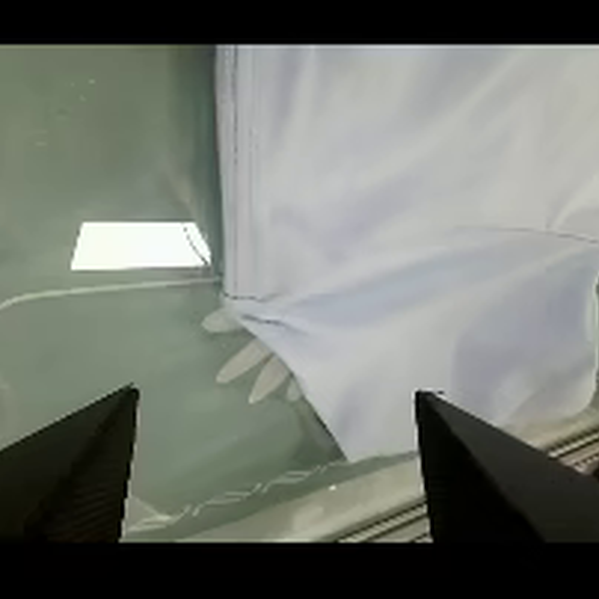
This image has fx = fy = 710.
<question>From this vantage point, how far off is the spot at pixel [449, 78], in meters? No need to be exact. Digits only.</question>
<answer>0.23</answer>
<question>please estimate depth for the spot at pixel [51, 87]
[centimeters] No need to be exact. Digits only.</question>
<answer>15</answer>
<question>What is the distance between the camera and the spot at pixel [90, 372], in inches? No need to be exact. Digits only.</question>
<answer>8</answer>
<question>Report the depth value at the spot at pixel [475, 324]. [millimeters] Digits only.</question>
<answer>343</answer>
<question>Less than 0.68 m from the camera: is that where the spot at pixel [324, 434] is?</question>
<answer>yes</answer>
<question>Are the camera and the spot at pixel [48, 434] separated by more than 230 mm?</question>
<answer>no</answer>
